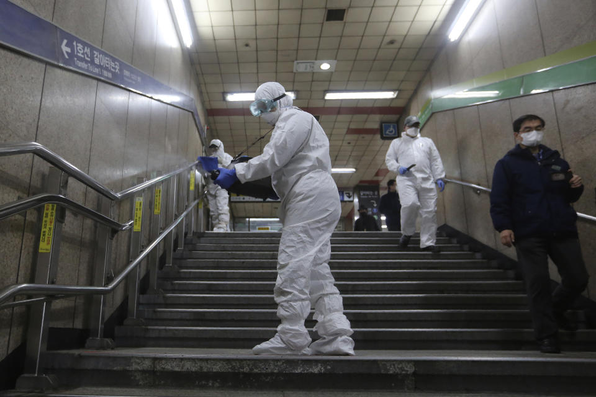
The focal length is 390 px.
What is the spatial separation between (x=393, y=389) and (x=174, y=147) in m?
4.65

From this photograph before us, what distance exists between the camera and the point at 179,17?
5.84 meters

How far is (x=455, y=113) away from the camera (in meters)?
6.05

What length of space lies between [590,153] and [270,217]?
20.4m

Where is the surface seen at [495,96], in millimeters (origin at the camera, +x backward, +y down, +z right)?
(-4656, -1220, 2363)

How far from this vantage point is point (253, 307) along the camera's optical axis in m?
3.17

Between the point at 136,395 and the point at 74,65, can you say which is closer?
the point at 136,395

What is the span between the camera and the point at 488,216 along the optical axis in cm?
470

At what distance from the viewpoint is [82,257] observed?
2.46 m

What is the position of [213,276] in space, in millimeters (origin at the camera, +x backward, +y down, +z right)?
(-3684, 736, -795)

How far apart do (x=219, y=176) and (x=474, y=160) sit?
161 inches

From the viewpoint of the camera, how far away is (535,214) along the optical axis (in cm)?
239

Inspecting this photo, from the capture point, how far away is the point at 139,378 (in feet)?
5.49

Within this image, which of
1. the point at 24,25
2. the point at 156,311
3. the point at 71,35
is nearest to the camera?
the point at 24,25

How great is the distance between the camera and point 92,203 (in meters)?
2.62

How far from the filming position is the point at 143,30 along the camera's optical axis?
421 cm

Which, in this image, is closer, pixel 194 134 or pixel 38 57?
pixel 38 57

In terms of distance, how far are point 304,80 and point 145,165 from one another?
5.20 m

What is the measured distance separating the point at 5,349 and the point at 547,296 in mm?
2813

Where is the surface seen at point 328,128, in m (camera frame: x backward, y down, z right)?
(-10.87, -1.97, 0.86)

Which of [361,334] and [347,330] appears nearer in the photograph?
[347,330]

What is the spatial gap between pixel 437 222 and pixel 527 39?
351cm

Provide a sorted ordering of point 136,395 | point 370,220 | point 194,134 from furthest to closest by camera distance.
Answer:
1. point 370,220
2. point 194,134
3. point 136,395
